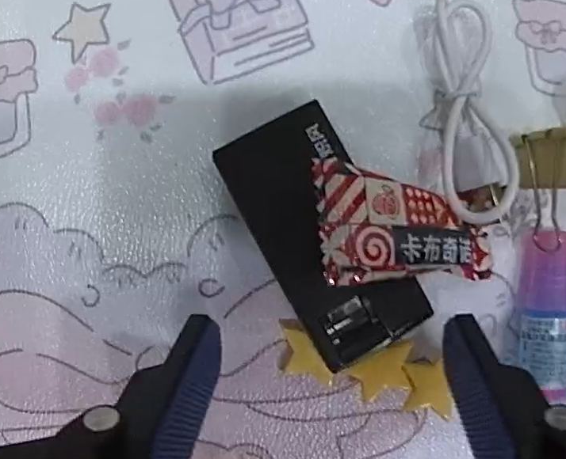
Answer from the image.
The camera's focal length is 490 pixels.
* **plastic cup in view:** No
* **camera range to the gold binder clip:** 12 cm
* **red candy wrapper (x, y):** (392,228)
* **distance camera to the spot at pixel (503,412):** 8 cm
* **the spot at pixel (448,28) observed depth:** 13 cm
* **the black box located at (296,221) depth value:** 12 cm
